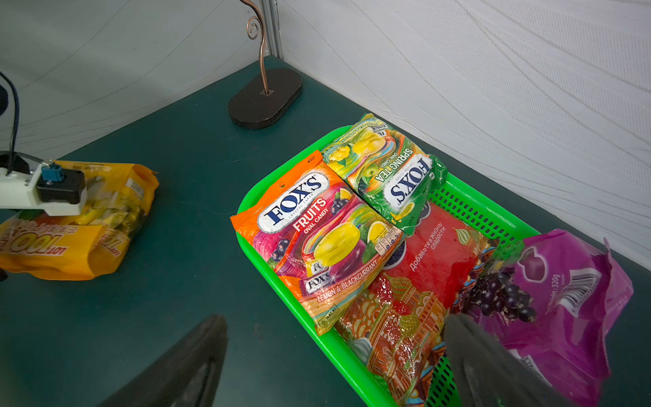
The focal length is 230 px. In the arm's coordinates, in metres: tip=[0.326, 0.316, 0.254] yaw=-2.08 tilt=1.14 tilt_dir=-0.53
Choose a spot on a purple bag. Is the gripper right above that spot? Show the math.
Purple bag: at (570, 299)
Spot straight below the gripper: (320, 372)
Gap right in the image: about 0.204 m
Gap up in the image: about 0.039 m
Image right, in the arm's axes = (cos(yaw), sin(yaw)) = (cos(-2.08), sin(-2.08)) = (-0.487, -0.873)
Image up, in the arm's axes = (-sin(yaw), cos(yaw)) = (0.873, -0.487)
Move = gap right * image right + gap up * image up = 0.204 * (-0.487, -0.873) + 0.039 * (0.873, -0.487) = (-0.065, -0.197) m
Goal = tip + move = (0.326, 0.316) + (-0.065, -0.197) = (0.261, 0.119) m
Length of the move = sqrt((-0.065)^2 + (-0.197)^2) = 0.207 m
Lined up (within 0.02 m)? 0.207 >= 0.02, so no
